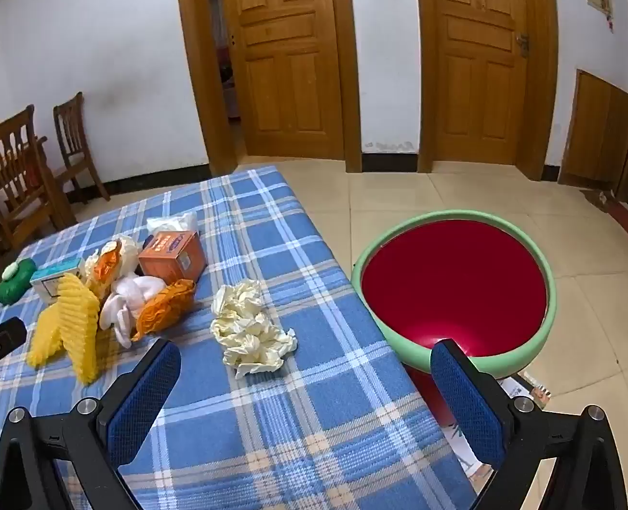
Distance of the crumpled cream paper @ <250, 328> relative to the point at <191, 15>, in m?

1.866 metres

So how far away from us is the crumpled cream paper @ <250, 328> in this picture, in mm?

184 millimetres

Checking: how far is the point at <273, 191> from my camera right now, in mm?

425 millimetres

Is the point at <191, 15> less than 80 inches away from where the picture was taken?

yes

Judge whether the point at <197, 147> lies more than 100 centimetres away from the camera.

yes

